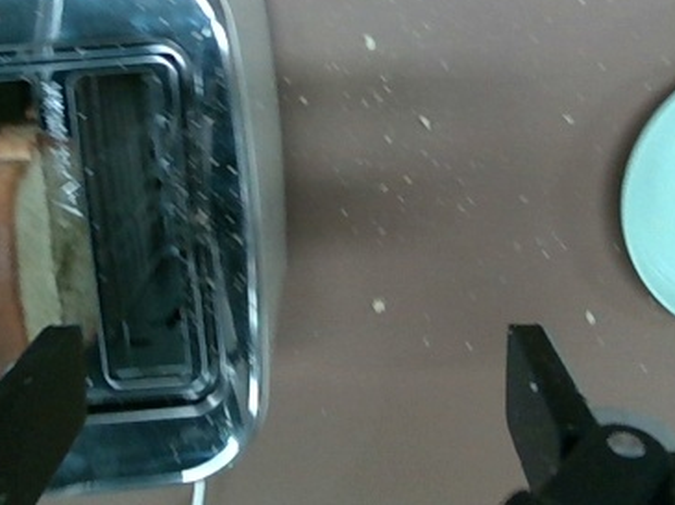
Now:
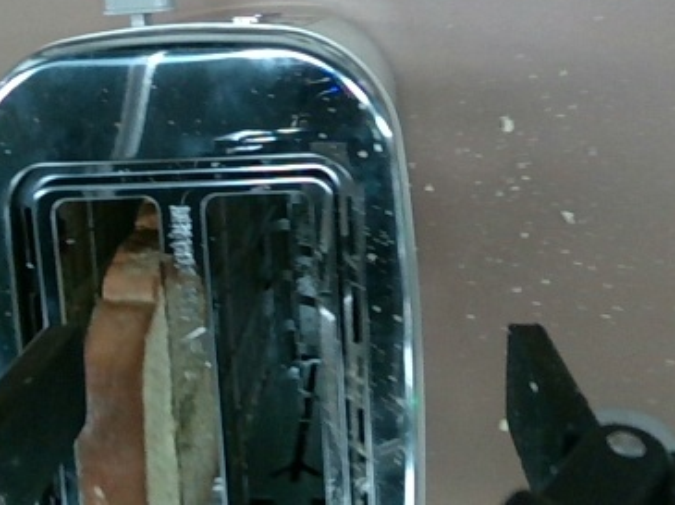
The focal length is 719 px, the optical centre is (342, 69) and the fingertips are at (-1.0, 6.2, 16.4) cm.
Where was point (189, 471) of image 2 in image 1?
[71, 308]
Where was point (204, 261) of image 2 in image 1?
[74, 131]
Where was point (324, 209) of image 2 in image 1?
[171, 86]
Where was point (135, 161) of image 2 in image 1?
[13, 48]
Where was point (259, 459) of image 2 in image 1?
[140, 314]
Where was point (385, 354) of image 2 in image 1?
[224, 200]
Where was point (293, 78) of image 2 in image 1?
out of view
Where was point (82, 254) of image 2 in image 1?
out of view
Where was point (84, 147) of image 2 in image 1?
out of view
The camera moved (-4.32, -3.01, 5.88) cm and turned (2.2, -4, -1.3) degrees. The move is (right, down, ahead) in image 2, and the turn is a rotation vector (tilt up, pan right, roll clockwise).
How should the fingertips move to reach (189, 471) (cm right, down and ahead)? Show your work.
Match in image 1: (71, 308)
Lens distortion: small
Without the rotation = (71, 308) rotated by (-2.2, 4, 1.3) degrees = (118, 327)
Parallax in y = 327 - 471 = -144 px
Pixels from centre = 327 - 69 = 258 px
Depth = (focal length × move down - pixels from centre × move ahead) / parallax = (719 × (-3.01) - 258 × 5.88) / (-144) = (-2164.19 - 1517.04) / (-144) = -3681.23 / (-144) = 25.6 cm
Right of the camera ≈ -5.5 cm
Down from the camera ≈ 14.5 cm
Offset = (right, down, depth) - fingertips = (-5.5, 14.5, 25.6) - (-1.0, 6.2, 16.4) = (-4.5, 8.3, 9.2) cm
Would the fingertips close on that exact spot? no
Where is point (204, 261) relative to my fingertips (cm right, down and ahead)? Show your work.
Match in image 1: (74, 131)
Lens distortion: small
Without the rotation = (74, 131) rotated by (-2.2, 4, 1.3) degrees = (127, 152)
Parallax in y = 152 - 261 = -109 px
Pixels from centre = 152 - 69 = 83 px
Depth = (focal length × move down - pixels from centre × move ahead) / parallax = (719 × (-3.01) - 83 × 5.88) / (-109) = (-2164.19 - 488.04) / (-109) = -2652.23 / (-109) = 24.3 cm
Right of the camera = (x - centre x) × depth / focal length = (204 - 342) × 24.3 / 719 = -4.7 cm
Down from the camera = (y - centre y) × depth / focal length = (261 - 69) × 24.3 / 719 = 6.5 cm
Offset = (right, down, depth) - fingertips = (-4.7, 6.5, 24.3) - (-1.0, 6.2, 16.4) = (-3.7, 0.3, 7.9) cm
Would the fingertips close on that exact spot? no
